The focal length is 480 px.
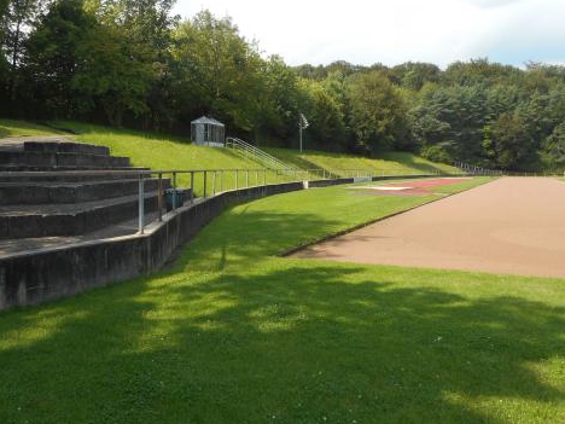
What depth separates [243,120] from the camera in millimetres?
51881

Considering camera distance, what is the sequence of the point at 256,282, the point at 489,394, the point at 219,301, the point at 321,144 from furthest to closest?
the point at 321,144
the point at 256,282
the point at 219,301
the point at 489,394

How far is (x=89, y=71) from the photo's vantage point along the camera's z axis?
41344 millimetres

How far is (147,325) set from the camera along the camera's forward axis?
4.59 m

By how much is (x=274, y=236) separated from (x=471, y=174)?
75.8m

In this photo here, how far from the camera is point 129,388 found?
3.36 meters

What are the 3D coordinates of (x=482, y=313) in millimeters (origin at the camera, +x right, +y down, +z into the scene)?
(2202, 1114, 5281)

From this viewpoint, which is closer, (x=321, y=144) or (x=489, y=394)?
(x=489, y=394)

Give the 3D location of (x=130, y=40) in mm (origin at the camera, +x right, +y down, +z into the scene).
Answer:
(-14631, -16575, 45530)

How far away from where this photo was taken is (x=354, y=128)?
76259 millimetres

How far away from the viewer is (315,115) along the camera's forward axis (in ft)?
226

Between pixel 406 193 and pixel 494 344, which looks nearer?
pixel 494 344

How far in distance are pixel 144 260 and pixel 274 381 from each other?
3853mm

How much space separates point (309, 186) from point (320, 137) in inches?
1597

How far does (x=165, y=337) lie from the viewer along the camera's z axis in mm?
4293

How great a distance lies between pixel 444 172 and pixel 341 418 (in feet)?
258

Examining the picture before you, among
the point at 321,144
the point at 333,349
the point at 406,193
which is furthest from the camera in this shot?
the point at 321,144

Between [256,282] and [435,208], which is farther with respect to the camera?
[435,208]

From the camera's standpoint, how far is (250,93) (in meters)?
51.7

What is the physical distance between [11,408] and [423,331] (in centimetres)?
345

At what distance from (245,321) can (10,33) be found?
44.1m

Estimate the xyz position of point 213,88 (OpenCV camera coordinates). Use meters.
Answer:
(-7.48, -13.30, 50.97)

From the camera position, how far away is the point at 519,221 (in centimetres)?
1523
